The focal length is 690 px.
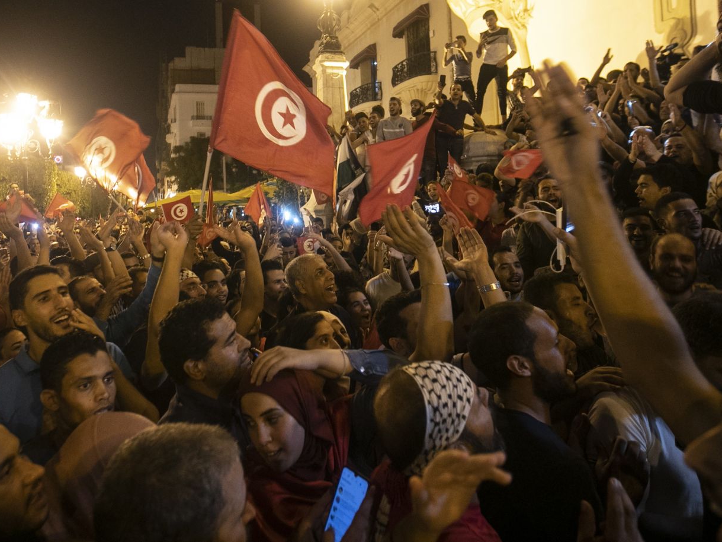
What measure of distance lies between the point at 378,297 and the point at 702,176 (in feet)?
11.7

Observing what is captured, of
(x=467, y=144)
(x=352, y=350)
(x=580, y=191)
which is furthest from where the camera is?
(x=467, y=144)

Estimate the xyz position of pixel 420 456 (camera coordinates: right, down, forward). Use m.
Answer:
(0.17, 0.53, 2.02)

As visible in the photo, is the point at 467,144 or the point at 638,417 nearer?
the point at 638,417

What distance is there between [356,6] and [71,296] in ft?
101

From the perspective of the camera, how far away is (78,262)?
6.43 meters

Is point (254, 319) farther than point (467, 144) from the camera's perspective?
No

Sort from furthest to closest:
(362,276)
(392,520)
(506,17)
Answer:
(506,17), (362,276), (392,520)

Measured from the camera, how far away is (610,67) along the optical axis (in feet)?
50.5

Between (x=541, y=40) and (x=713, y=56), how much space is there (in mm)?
15393

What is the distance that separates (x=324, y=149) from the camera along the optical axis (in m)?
5.59

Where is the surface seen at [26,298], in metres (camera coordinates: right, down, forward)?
(-1.91, 0.16, 3.79)

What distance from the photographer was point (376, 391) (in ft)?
8.60

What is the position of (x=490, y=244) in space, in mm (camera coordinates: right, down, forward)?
(1458, -301, 8082)

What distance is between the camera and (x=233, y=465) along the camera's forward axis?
1.77 meters

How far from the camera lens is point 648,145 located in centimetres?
703

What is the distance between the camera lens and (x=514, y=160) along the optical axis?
26.6 ft

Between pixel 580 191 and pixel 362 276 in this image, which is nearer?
pixel 580 191

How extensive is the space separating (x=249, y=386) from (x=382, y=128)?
379 inches

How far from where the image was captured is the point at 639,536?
75.9 inches

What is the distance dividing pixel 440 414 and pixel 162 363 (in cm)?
167

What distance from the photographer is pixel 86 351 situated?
297cm

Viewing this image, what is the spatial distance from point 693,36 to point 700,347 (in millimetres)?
11950
